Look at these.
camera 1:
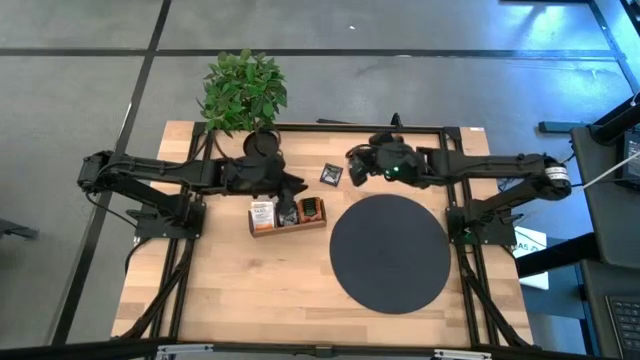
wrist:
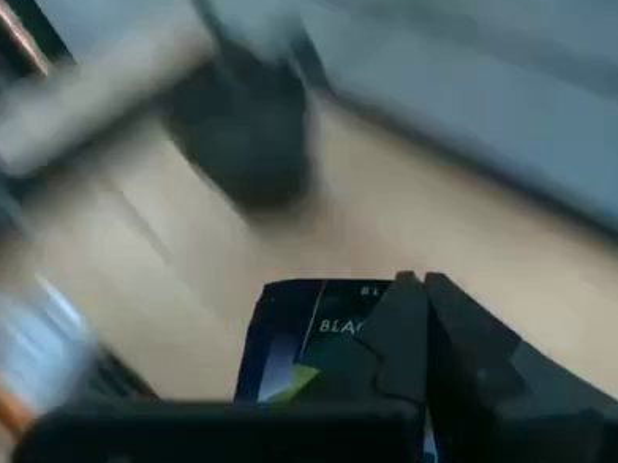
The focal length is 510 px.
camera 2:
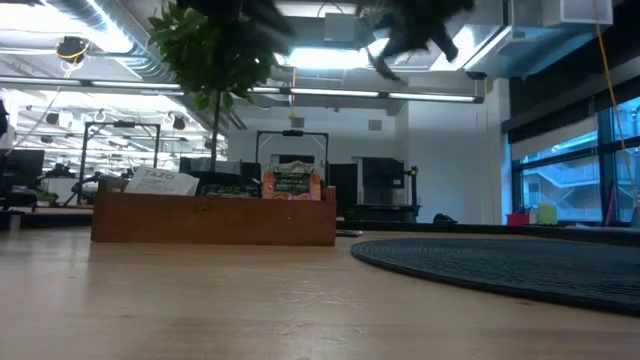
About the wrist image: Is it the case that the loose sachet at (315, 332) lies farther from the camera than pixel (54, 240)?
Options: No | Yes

No

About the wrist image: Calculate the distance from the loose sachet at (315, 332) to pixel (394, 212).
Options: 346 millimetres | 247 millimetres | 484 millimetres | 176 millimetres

346 millimetres

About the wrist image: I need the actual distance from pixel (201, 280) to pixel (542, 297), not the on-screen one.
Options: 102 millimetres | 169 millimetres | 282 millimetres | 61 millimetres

282 millimetres

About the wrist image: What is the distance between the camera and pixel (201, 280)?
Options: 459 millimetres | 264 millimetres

459 millimetres

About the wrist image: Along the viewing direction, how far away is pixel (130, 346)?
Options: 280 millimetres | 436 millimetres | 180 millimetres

436 millimetres

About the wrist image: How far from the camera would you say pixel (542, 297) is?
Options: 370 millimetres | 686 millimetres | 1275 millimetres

370 millimetres

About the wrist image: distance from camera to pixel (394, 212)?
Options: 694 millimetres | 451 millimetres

451 millimetres

